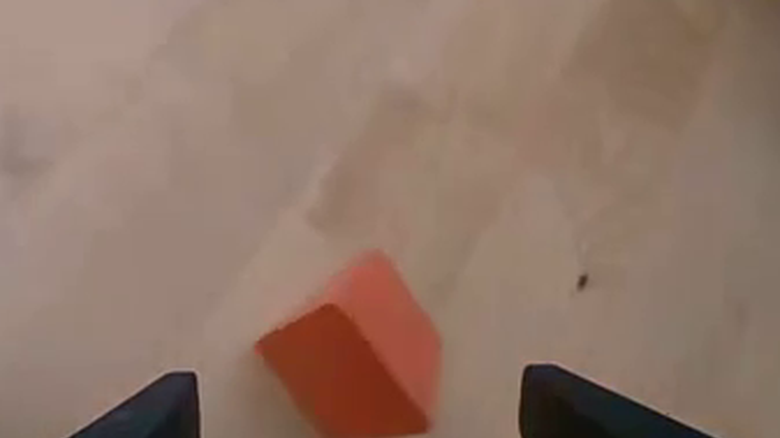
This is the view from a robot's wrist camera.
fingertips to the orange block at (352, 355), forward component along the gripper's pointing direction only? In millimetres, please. 33 millimetres
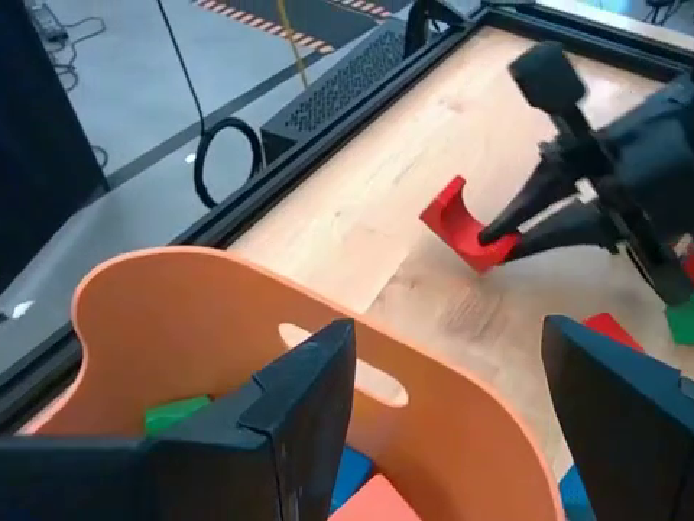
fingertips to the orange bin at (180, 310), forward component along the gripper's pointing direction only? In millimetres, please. 78 millimetres
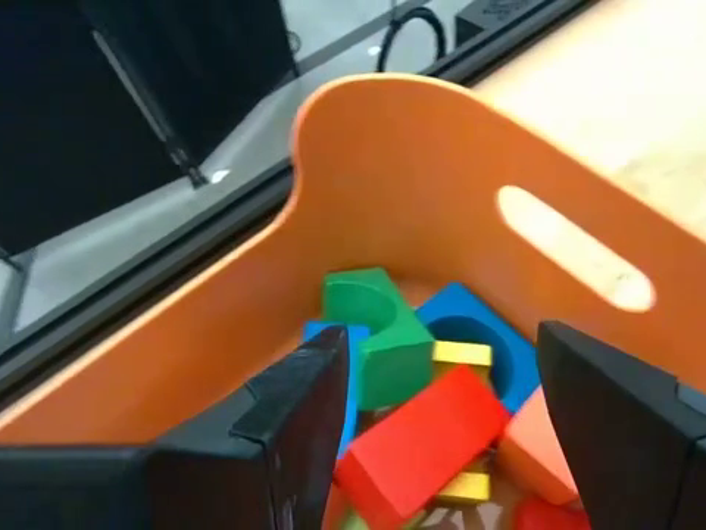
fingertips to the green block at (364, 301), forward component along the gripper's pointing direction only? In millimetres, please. 94 millimetres
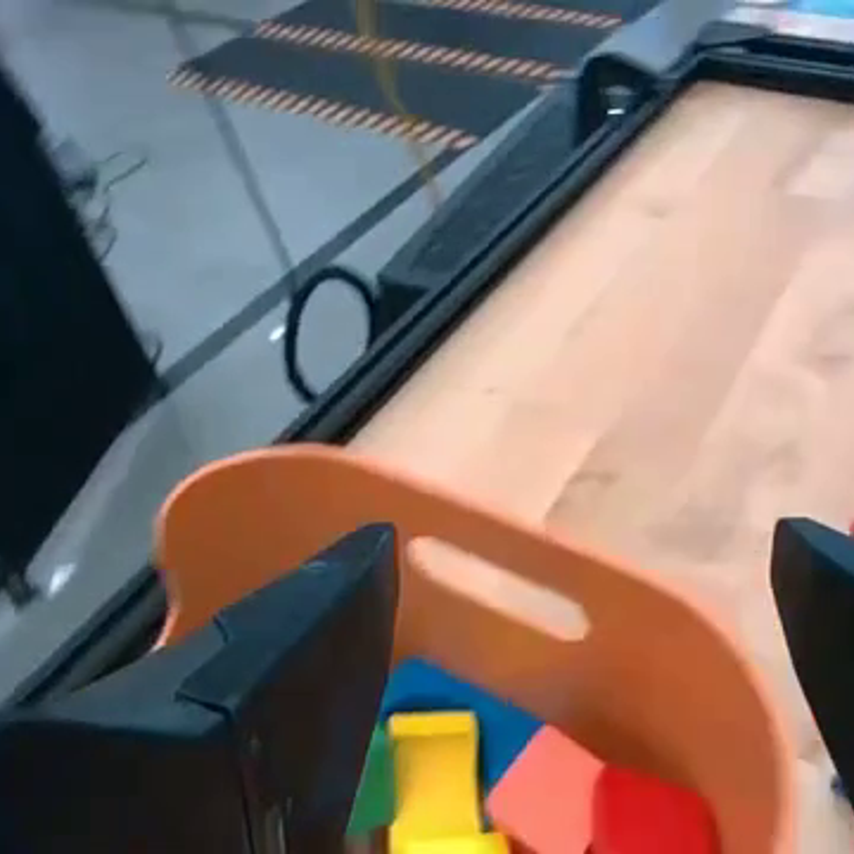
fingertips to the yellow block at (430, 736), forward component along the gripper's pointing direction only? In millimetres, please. 110 millimetres
